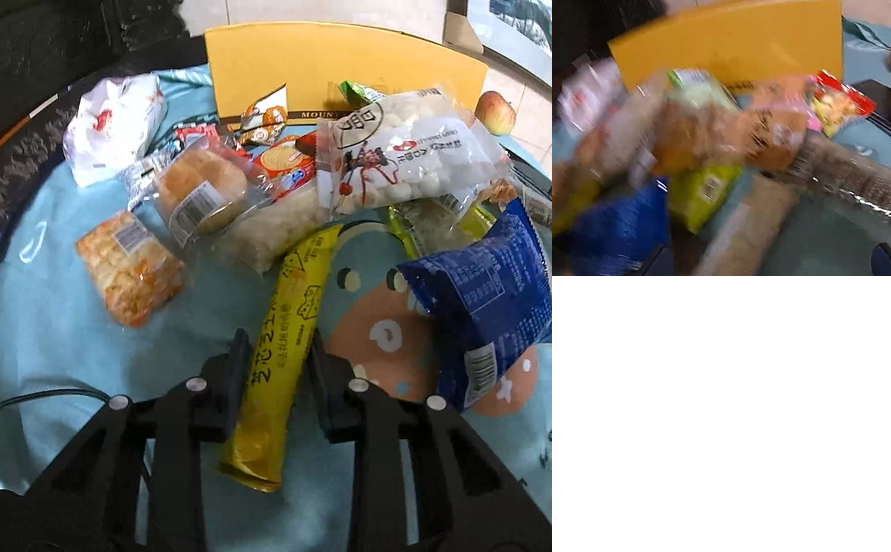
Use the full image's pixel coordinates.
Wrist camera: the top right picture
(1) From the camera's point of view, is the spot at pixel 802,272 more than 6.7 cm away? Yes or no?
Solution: Yes
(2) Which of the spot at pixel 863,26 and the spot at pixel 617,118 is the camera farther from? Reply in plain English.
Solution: Farther: the spot at pixel 863,26
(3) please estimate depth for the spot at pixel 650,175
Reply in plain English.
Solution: 17.3 cm from the camera.
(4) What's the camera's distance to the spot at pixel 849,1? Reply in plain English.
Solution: Looks like 41.8 cm.
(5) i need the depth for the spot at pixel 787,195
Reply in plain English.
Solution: Its depth is about 15.5 cm.
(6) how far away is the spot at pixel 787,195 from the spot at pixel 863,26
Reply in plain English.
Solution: Roughly 43.8 cm.
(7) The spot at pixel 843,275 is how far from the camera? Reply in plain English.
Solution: About 11.0 cm from the camera.
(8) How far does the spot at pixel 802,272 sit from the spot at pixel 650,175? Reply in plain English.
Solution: 12.6 cm or so.
